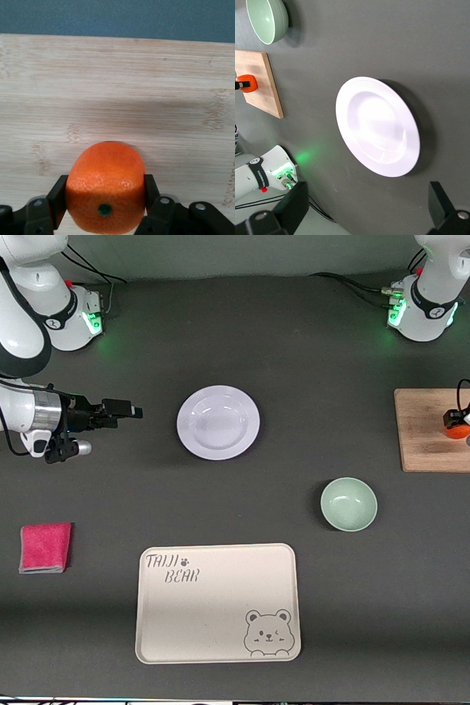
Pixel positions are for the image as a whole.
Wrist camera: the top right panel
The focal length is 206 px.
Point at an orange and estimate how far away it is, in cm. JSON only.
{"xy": [254, 83], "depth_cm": 78.3}
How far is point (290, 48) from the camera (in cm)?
56.9
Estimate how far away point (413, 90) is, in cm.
36.2
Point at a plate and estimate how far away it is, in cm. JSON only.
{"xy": [377, 126], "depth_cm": 44.0}
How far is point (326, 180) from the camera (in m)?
0.73
